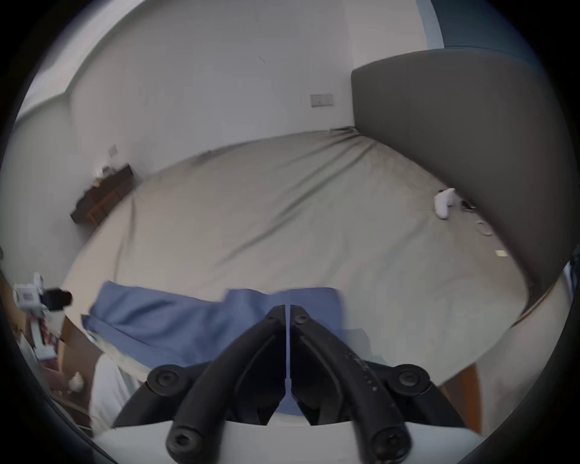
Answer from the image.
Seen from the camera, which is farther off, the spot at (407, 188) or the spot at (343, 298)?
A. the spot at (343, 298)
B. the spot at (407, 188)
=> B
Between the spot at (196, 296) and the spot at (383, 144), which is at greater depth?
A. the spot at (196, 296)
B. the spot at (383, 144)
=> B
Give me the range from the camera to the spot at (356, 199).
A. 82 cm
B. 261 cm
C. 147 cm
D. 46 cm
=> D
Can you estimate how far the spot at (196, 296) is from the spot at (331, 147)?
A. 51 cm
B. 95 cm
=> B
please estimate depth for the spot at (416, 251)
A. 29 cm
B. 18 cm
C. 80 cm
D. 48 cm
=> A
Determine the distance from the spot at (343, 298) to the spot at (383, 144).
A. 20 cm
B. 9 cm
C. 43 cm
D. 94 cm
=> D
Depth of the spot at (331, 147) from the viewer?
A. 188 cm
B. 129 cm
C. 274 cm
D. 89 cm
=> D
